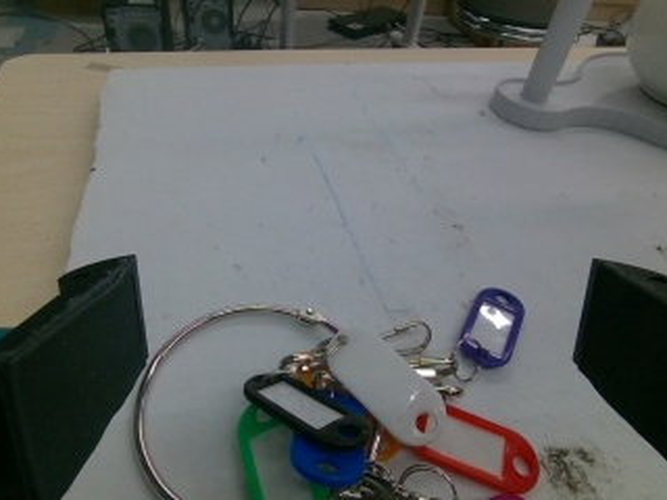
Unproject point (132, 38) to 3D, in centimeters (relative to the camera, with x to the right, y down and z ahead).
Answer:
(-58.8, -61.9, 129.2)

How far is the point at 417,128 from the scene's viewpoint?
0.327m

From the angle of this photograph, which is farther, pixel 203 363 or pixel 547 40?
pixel 547 40

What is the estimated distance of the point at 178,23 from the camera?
1.514 m

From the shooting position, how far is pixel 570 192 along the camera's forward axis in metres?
0.290

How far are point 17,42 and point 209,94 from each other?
6.675ft

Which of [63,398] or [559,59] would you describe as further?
[559,59]

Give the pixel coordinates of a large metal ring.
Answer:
(188, 384)

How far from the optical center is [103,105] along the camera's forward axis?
0.305 m

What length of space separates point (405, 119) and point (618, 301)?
0.276 m

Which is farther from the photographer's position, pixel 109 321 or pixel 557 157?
pixel 557 157

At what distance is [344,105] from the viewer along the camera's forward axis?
0.340 metres

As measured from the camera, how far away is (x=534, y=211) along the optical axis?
271mm

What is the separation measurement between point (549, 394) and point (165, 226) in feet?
0.628

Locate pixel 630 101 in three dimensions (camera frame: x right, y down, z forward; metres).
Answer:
(0.233, -0.117, 0.363)

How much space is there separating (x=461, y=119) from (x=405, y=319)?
20.1cm

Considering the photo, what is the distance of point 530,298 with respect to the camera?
22.1cm

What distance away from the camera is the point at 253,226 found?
23.5 centimetres
